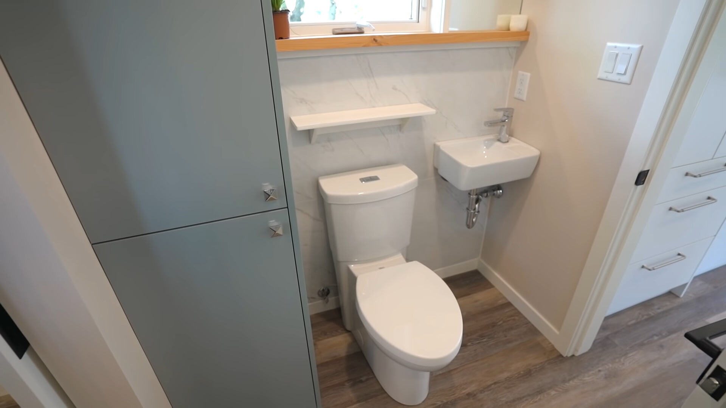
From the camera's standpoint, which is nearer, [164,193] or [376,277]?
[164,193]

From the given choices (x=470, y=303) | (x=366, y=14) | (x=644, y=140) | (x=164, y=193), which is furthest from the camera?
(x=470, y=303)

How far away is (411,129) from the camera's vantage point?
1.52 meters

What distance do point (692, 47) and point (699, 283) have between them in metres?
1.65

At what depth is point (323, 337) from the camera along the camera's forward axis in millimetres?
1701

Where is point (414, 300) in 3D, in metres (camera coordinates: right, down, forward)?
(0.19, 0.35, 1.25)

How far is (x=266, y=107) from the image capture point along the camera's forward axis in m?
0.77

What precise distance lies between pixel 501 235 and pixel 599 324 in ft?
1.89

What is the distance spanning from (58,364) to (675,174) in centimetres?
201

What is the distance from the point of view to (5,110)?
58cm

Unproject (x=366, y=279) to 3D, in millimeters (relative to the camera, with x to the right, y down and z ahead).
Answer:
(15, 292, 1345)

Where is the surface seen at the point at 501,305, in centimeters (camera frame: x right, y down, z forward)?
(74, 54, 185)

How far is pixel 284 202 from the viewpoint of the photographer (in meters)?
0.89

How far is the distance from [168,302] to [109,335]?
0.14 metres

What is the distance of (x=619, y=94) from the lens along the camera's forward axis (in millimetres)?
1145

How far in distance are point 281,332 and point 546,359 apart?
1217 mm

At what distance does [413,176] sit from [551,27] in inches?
30.5

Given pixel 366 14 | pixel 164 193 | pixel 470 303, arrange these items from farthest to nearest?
1. pixel 470 303
2. pixel 366 14
3. pixel 164 193

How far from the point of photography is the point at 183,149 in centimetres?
76

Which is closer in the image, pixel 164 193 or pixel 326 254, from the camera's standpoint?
pixel 164 193

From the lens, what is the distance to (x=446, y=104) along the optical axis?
1519 mm

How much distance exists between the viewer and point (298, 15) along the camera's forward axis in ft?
4.35

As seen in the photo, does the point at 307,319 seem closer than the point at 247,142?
No
